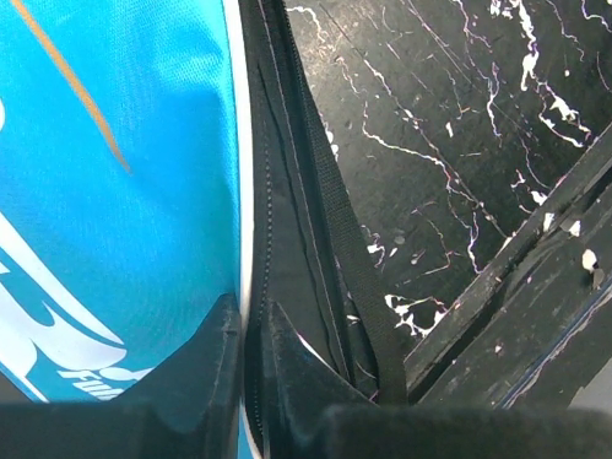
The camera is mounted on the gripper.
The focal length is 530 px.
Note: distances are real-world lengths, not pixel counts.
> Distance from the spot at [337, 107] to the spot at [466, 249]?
Looks like 12.9 centimetres.
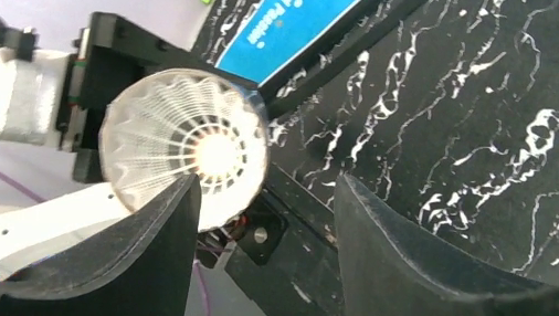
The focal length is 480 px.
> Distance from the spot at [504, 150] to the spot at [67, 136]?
Looks like 37.1 centimetres.
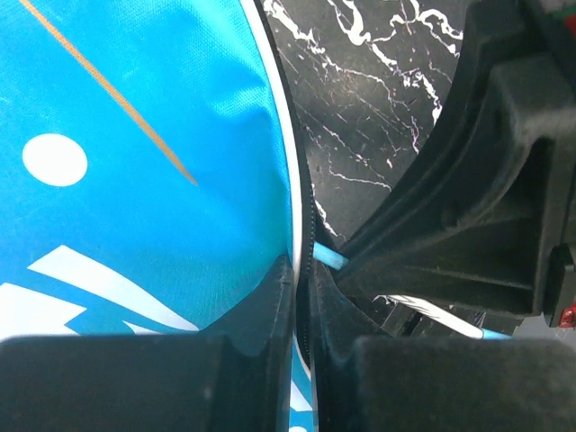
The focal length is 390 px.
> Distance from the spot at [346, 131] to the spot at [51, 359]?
Looks like 30.4 centimetres.
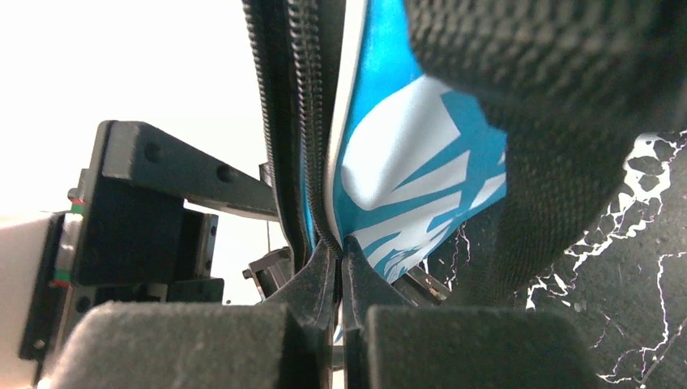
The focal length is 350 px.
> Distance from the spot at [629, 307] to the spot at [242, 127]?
Looks like 62.8 centimetres.
